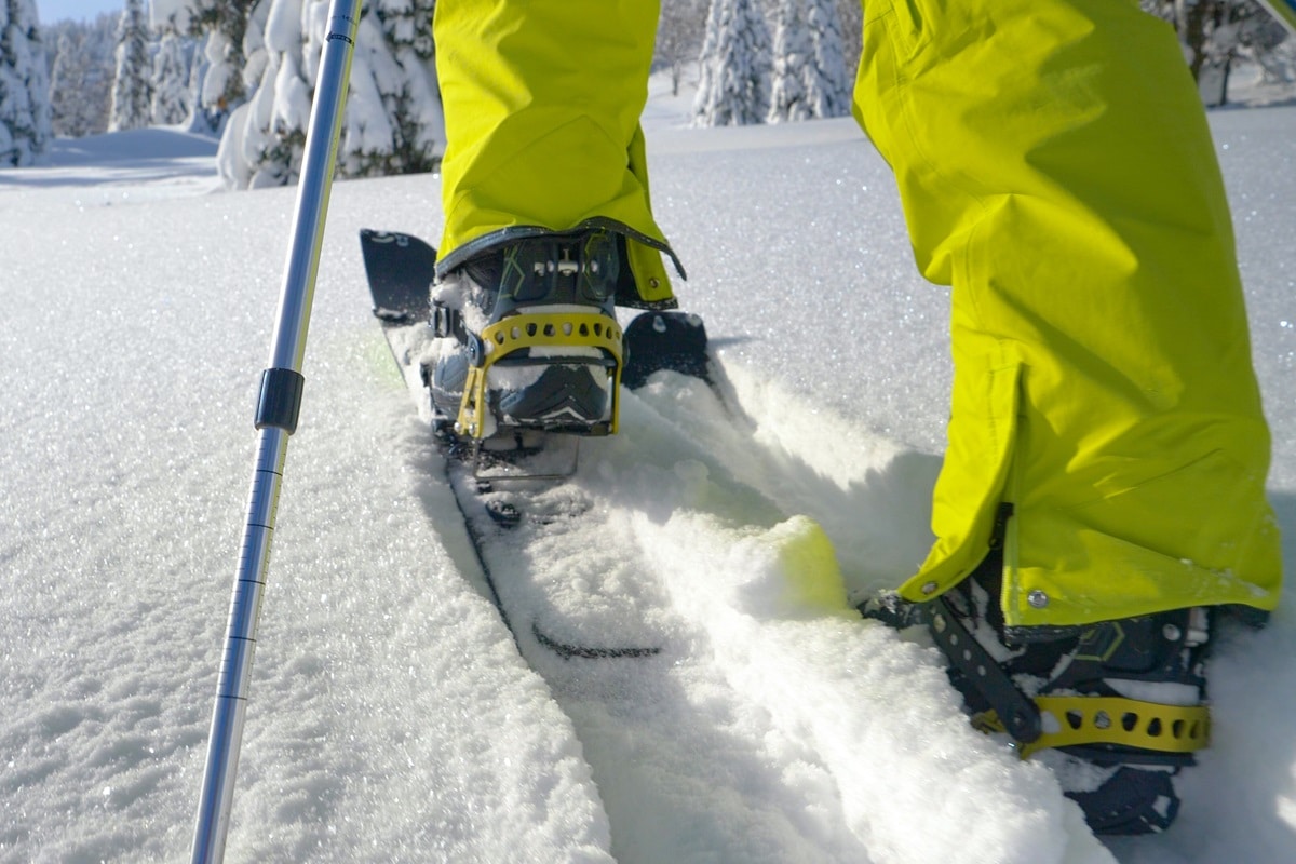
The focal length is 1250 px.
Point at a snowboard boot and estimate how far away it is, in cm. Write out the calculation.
Position in the image: (1077, 692)
Edges: (890, 596), (1191, 761)
Size in pixels = sqrt((1191 - 890)^2 + (761 - 596)^2) = 343 px
Real size: about 20.5 cm
Distance from the camera = focal length * real size / size in pixels = 1250 * 20.5 / 343 = 74.7 cm
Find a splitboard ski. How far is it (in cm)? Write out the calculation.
Position in the image: (531, 474)
Edges: (415, 238), (613, 657)
Size in pixels = sqrt((613 - 415)^2 + (657 - 238)^2) = 463 px
Real size: about 38.4 cm
Distance from the camera = focal length * real size / size in pixels = 1250 * 38.4 / 463 = 103.7 cm
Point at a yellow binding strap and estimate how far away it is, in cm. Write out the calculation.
Position in the image: (1112, 725)
Edges: (972, 719), (1207, 727)
Size in pixels = sqrt((1207 - 972)^2 + (727 - 719)^2) = 235 px
Real size: about 13.9 cm
Distance from the camera = focal length * real size / size in pixels = 1250 * 13.9 / 235 = 73.9 cm
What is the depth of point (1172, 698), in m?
0.740
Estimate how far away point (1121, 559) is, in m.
0.737
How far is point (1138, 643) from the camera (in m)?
0.744
